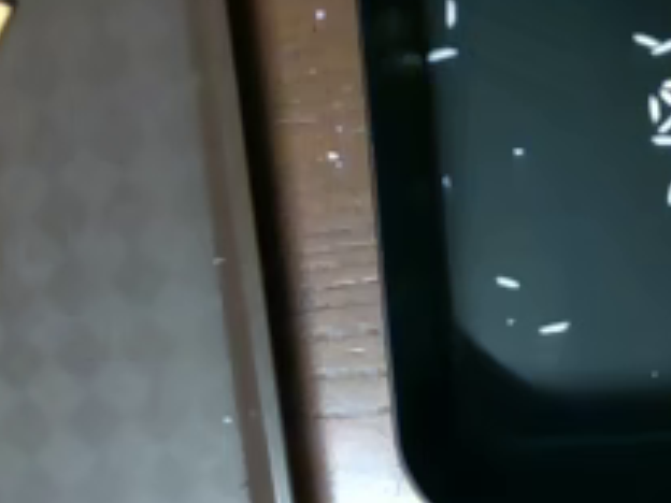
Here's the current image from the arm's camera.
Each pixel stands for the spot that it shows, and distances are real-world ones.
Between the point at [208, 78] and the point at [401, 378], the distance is 87 millimeters.
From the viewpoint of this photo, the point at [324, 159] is 259 millimeters away.
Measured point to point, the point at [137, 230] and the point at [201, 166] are 23 millimeters apart.
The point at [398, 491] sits 265 millimeters from the camera.
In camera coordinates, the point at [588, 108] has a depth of 243 millimeters.
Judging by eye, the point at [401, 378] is 238 millimeters from the camera.
